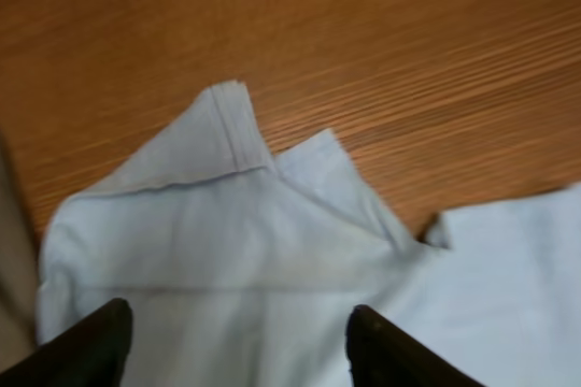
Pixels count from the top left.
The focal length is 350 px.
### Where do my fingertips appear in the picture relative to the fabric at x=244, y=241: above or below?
below

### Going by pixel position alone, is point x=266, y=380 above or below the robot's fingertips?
below

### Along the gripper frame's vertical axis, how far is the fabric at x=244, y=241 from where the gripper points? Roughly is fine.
down: 5 centimetres

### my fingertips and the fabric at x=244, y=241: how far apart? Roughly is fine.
approx. 12 centimetres

